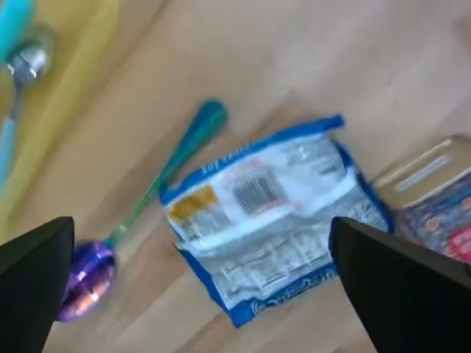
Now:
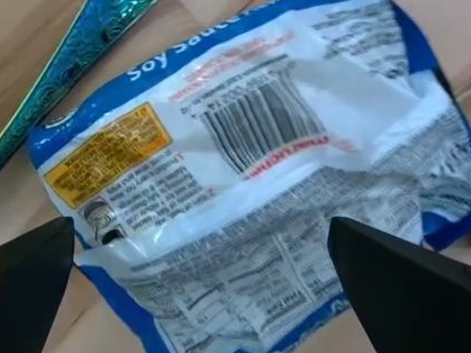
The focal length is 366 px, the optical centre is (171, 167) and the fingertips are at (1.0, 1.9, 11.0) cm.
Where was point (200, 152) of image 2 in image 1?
[231, 205]
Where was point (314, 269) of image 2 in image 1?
[290, 260]
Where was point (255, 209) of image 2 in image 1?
[255, 231]
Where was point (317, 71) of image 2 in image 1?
[285, 171]
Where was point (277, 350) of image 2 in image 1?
[272, 299]
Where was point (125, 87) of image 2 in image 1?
[200, 175]
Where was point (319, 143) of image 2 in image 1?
[286, 203]
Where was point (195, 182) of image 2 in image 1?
[228, 218]
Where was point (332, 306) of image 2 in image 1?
[302, 281]
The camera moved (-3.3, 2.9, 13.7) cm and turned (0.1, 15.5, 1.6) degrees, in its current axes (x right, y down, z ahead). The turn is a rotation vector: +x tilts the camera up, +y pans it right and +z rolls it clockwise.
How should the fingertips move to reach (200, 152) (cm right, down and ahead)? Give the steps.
In image 1: (231, 205)
Lens distortion: small
Without the rotation = (231, 205) rotated by (-0.1, -15.5, -1.6) degrees = (132, 205)
Parallax in x = 132 − 200 = -68 px
Pixels from centre = 132 − 171 = -39 px
Depth = (focal length × move right − pixels from centre × move ahead) / parallax = (366 × (-3.3) − (-39) × 13.7) / (-68) = (-1207.8 − (-534.3)) / (-68) = -673.5 / (-68) = 9.9 cm
Right of the camera = (x − centre x) × depth / focal length = (200 − 171) × 9.9 / 366 = 0.8 cm
Down from the camera = (y − centre y) × depth / focal length = (152 − 167) × 9.9 / 366 = -0.4 cm
Offset = (right, down, depth) − fingertips = (0.8, -0.4, 9.9) − (1.0, 1.9, 11.0) = (-0.2, -2.3, -1.1) cm
Between the fingers? no
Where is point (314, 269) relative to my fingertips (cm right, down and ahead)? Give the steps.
In image 1: (290, 260)
Lens distortion: small
Without the rotation = (290, 260) rotated by (-0.1, -15.5, -1.6) degrees = (189, 254)
Parallax in x = 189 − 314 = -125 px
Pixels from centre = 189 − 171 = 18 px
Depth = (focal length × move right − pixels from centre × move ahead) / parallax = (366 × (-3.3) − 18 × 13.7) / (-125) = (-1207.8 − 246.6) / (-125) = -1454.4 / (-125) = 11.6 cm
Right of the camera = (x − centre x) × depth / focal length = (314 − 171) × 11.6 / 366 = 4.5 cm
Down from the camera = (y − centre y) × depth / focal length = (269 − 167) × 11.6 / 366 = 3.2 cm
Offset = (right, down, depth) − fingertips = (4.5, 3.2, 11.6) − (1.0, 1.9, 11.0) = (3.5, 1.3, 0.6) cm
Between the fingers? maybe
